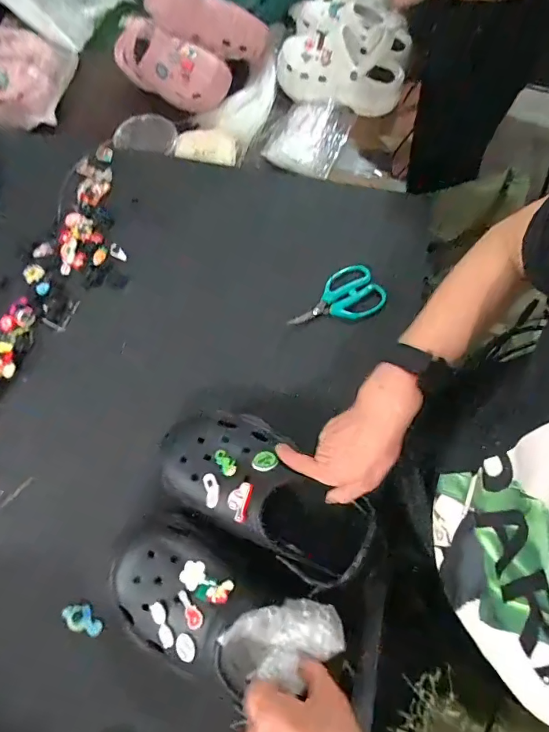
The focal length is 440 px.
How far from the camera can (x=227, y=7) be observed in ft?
3.167

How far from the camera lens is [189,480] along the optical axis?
1.550 ft

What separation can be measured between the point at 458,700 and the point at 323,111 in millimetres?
1021

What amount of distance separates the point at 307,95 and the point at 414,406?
34.90 inches

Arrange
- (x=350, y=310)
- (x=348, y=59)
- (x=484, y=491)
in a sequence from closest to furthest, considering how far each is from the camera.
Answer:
(x=484, y=491)
(x=350, y=310)
(x=348, y=59)

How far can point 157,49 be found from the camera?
909 millimetres

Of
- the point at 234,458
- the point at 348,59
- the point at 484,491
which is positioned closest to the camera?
the point at 484,491

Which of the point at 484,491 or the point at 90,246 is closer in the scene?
the point at 484,491

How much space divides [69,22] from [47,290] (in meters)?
0.793

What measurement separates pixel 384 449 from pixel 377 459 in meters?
0.012

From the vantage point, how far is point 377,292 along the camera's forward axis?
629 mm

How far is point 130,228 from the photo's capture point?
0.711 m

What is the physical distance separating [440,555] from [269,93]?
1063mm

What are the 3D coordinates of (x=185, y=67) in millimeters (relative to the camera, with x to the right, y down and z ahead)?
(-183, -623, 906)

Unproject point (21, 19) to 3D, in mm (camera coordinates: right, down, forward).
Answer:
(-607, -838, 1076)

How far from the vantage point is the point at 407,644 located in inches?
21.38

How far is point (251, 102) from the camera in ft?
3.319

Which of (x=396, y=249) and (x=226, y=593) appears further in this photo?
(x=396, y=249)

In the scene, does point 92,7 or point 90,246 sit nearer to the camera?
point 90,246

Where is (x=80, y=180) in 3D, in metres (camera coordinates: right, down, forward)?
(-0.324, -0.313, 0.751)

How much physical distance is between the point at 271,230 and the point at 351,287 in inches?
8.83

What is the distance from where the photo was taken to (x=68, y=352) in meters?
0.630

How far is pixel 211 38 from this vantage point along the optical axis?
3.179 ft
